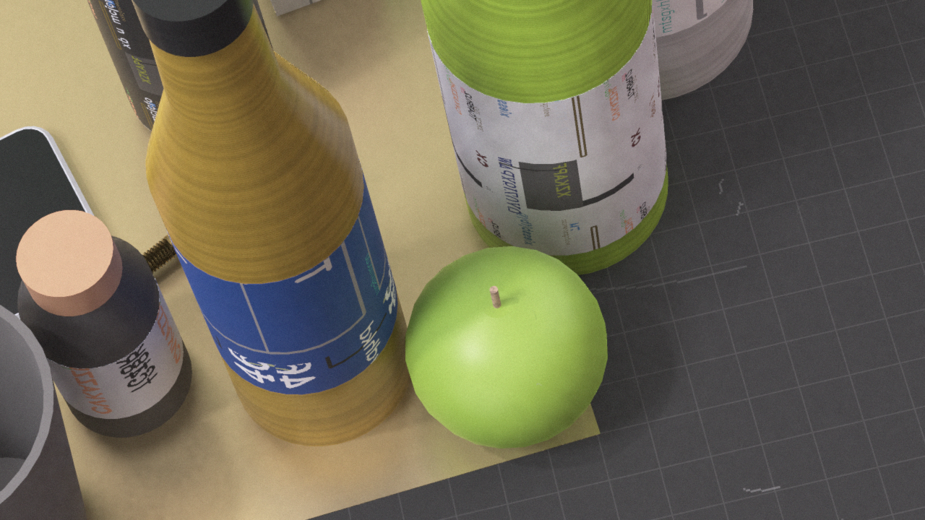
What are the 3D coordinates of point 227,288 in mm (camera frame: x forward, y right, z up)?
(793, -68, -8)

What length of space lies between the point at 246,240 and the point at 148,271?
0.315 feet

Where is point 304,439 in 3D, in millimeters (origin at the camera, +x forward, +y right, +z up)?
(884, -51, -58)

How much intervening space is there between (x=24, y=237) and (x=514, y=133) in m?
0.153

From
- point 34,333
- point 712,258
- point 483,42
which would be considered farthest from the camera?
point 712,258

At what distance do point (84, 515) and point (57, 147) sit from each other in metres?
0.140

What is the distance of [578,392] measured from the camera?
846mm

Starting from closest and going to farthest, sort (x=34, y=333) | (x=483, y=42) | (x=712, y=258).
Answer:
(x=483, y=42) → (x=34, y=333) → (x=712, y=258)

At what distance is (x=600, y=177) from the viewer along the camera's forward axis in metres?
0.856

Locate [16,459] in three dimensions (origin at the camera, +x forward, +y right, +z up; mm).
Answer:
(894, -146, -65)

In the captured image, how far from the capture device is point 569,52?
79.2cm

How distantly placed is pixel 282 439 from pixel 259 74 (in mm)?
195

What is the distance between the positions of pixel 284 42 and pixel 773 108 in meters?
0.174

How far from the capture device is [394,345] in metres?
0.866

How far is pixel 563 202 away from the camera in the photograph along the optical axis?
2.832ft

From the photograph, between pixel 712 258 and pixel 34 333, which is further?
pixel 712 258

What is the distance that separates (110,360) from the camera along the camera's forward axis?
850mm

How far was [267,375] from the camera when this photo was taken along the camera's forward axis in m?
0.844

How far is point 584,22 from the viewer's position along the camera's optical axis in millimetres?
789

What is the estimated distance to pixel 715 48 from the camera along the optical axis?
3.024 feet

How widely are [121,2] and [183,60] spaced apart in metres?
0.162
